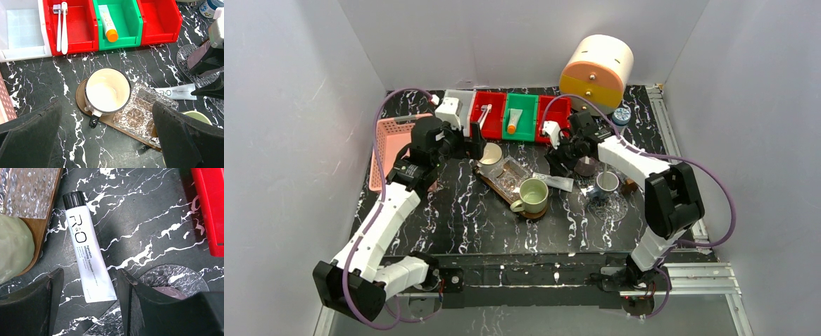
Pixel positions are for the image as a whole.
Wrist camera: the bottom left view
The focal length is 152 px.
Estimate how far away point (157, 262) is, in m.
0.220
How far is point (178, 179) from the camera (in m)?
0.197
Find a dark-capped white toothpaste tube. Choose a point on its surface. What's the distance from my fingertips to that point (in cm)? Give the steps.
Where the fingertips would meet: at (89, 271), depth ~ 14.9 cm
Dark-capped white toothpaste tube: at (89, 248), depth ~ 20.0 cm
Forward = object depth - fingertip depth = 20.0 - 14.9 = 5.1 cm
Right of the fingertips ~ -0.3 cm
Down from the fingertips ~ -2.4 cm
Total distance = sqrt(forward**2 + right**2 + down**2) = sqrt(5.1**2 + (-0.3)**2 + (-2.4)**2) = 5.6 cm
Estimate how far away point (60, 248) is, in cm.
22.8
